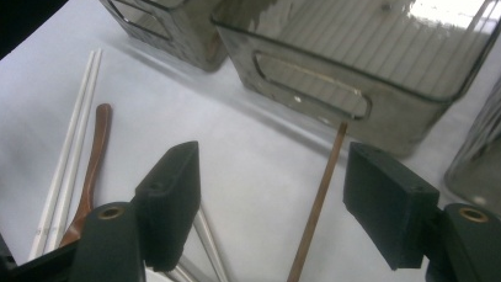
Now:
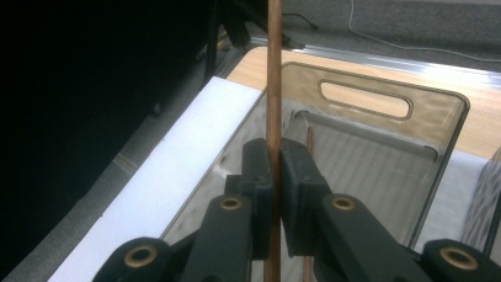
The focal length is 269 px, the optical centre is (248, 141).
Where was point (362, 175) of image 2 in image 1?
out of view
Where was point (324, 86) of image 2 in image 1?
out of view
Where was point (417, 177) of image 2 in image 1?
out of view
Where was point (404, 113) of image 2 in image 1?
out of view
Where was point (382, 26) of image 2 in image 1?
out of view
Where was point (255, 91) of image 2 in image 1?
out of view
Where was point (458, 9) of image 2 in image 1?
out of view
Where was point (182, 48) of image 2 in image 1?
out of view
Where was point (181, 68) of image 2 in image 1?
out of view
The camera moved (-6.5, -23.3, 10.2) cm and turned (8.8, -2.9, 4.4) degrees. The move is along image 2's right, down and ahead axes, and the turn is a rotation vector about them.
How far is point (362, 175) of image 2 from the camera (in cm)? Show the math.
Same point in image 1: out of view, so can't triangulate
Estimated depth ≈ 25.5 cm
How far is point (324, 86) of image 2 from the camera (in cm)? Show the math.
Same point in image 1: out of view, so can't triangulate
Estimated depth ≈ 27.8 cm
